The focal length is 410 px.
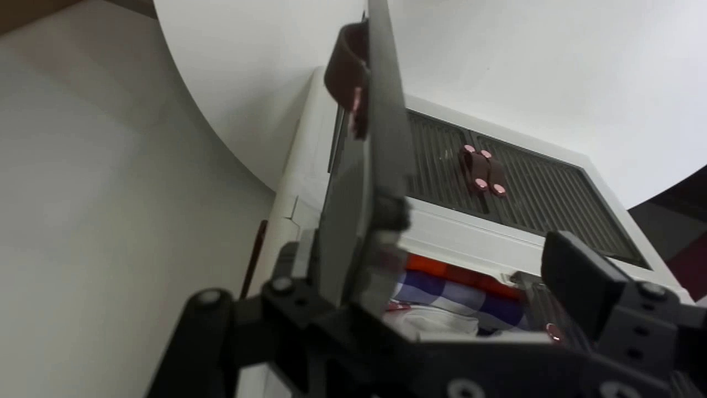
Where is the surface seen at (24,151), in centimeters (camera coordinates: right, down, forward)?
(-56.6, -8.5, 69.3)

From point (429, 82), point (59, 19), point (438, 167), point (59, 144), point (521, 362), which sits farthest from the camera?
point (59, 19)

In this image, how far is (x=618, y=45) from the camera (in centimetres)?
55.5

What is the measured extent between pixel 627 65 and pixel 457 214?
0.366 meters

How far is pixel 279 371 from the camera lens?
114 millimetres

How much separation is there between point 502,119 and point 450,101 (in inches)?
3.48

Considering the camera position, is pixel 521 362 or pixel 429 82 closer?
pixel 521 362

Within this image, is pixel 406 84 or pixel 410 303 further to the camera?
pixel 406 84

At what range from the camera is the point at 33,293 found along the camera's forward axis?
21.11 inches

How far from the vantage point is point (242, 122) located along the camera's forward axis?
0.669m

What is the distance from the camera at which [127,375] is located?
0.503 m

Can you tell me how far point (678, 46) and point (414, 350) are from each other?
0.675 meters

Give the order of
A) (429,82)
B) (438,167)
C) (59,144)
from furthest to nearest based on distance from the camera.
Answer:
(59,144)
(429,82)
(438,167)

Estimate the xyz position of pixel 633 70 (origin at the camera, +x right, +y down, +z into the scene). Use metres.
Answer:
(0.394, -0.185, 0.575)

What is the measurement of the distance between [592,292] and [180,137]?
85.4cm

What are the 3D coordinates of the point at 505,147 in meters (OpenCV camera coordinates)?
(0.221, -0.079, 0.597)

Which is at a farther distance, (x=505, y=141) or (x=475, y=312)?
(x=505, y=141)

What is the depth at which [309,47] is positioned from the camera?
1.918 ft

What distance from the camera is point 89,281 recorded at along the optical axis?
0.571m

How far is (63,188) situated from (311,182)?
0.506 meters

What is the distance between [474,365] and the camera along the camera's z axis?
0.090 metres

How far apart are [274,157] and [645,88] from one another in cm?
58.3

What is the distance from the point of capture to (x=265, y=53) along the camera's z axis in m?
0.593
